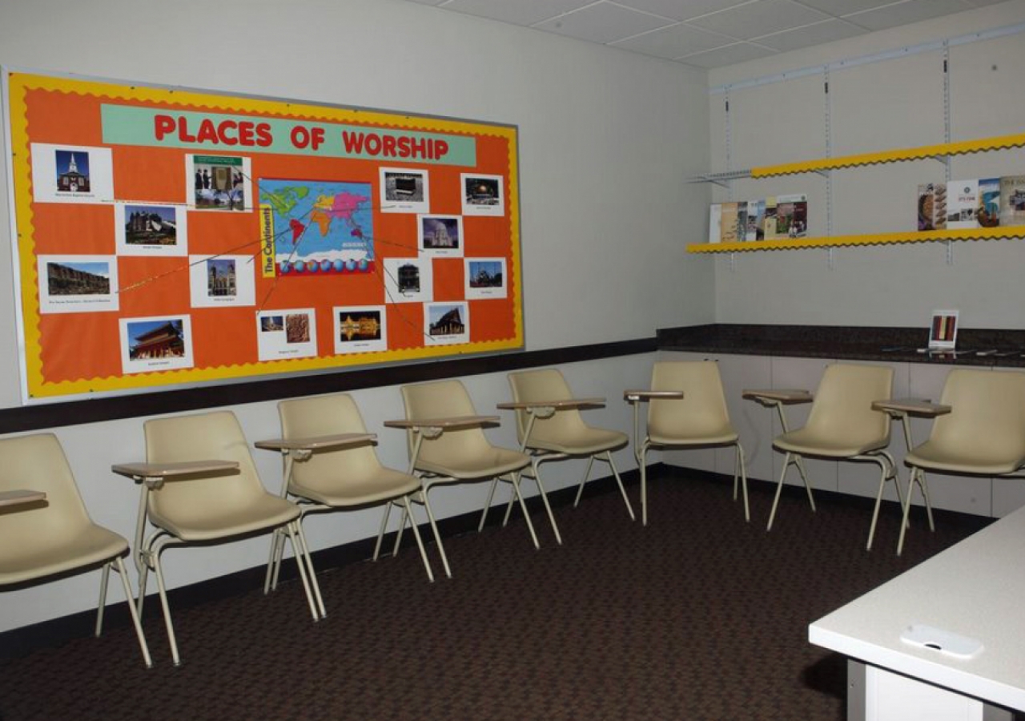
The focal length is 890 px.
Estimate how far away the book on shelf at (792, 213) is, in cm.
632.8
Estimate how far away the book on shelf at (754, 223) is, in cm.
649.6
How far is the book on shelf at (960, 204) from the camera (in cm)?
546.5
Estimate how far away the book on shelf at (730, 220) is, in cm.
660.2
